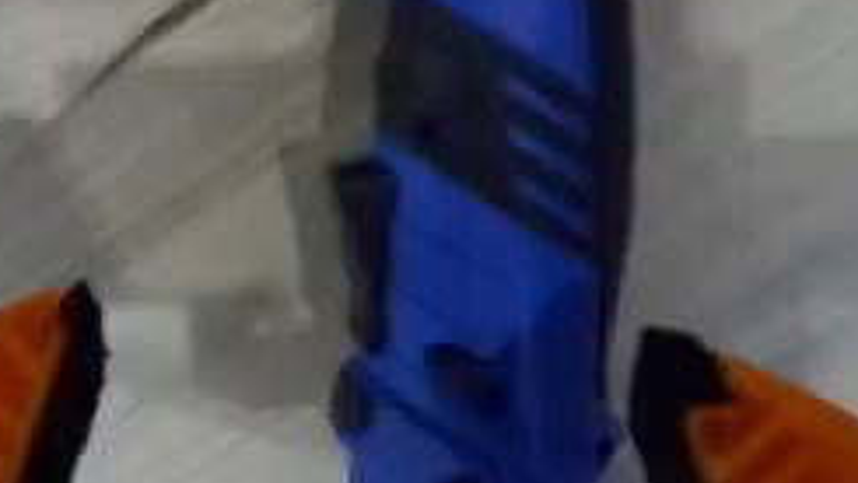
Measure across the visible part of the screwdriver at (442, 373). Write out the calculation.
Actual size ≈ 4.8 cm
Opposite edges: (341, 370), (604, 379)
Size in the image = √((604 - 341)² + (379 - 370)²) = 263 px
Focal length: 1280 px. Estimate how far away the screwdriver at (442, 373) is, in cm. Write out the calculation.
Depth = focal length × actual size / size in the image = 1280 × 4.8 / 263 = 23.4 cm
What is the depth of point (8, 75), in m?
0.241
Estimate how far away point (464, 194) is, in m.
0.217
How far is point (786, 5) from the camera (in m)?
0.246
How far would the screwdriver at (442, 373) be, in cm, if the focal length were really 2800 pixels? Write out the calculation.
Depth = focal length × actual size / size in the image = 2800 × 4.8 / 263 = 51.1 cm
